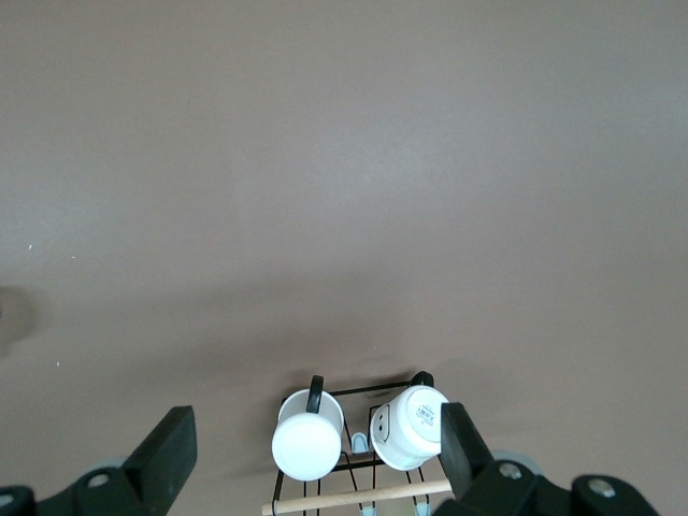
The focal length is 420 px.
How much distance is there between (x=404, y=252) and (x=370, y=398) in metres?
0.241

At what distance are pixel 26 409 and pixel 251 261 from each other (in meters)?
0.430

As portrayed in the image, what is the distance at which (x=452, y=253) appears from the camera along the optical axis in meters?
0.638

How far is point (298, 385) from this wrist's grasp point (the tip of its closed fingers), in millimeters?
519

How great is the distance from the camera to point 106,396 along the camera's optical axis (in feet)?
2.142

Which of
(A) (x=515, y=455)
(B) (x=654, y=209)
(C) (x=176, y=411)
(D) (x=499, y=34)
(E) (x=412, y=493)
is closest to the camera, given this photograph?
(C) (x=176, y=411)

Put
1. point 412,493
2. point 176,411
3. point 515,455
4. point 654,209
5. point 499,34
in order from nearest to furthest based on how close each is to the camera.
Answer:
point 176,411 → point 412,493 → point 499,34 → point 654,209 → point 515,455

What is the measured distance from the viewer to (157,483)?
0.118 meters

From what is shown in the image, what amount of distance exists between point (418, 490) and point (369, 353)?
8.18 inches

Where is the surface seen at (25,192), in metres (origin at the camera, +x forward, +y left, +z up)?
(0.610, 0.476, 0.099)

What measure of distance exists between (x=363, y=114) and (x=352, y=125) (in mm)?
23

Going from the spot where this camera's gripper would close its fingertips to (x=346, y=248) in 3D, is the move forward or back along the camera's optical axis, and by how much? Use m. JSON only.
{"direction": "forward", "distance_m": 0.469}

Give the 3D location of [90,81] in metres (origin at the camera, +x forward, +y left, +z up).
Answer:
(0.593, 0.368, 0.257)

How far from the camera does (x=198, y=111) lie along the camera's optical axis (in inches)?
23.69

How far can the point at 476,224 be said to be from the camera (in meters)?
0.633

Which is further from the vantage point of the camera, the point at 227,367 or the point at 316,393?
the point at 227,367

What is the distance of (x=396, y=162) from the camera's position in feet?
2.029

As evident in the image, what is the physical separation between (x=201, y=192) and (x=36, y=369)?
1.258ft

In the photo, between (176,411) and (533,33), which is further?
(533,33)

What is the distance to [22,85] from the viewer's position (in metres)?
0.591

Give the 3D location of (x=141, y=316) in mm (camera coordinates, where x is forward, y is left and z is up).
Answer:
(638, 317, -88)

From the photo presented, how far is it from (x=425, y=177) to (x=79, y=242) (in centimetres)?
53.0

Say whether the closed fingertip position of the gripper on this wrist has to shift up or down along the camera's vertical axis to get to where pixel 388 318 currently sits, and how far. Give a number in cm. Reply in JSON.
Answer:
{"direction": "down", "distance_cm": 3.2}

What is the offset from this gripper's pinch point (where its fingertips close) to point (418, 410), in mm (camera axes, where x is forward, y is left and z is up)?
(366, -103, -132)

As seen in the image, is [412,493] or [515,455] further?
[515,455]

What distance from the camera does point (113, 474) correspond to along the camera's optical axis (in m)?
0.106

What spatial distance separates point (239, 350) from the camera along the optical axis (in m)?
0.650
